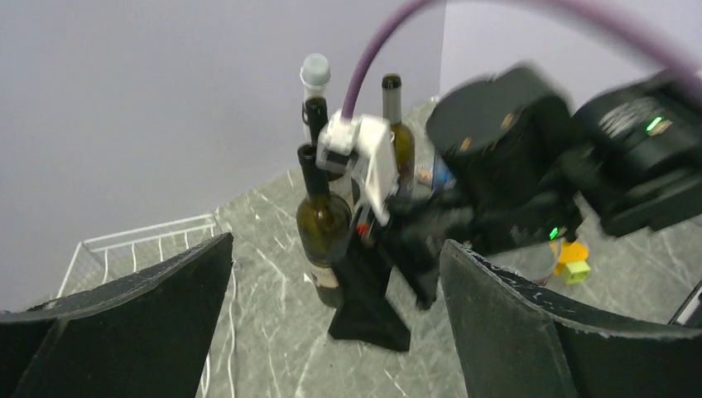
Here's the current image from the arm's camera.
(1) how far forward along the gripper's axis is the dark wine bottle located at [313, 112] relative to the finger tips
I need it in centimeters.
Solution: 31.7 centimeters.
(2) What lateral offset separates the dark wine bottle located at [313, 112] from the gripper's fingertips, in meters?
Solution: Left: 0.047 meters.
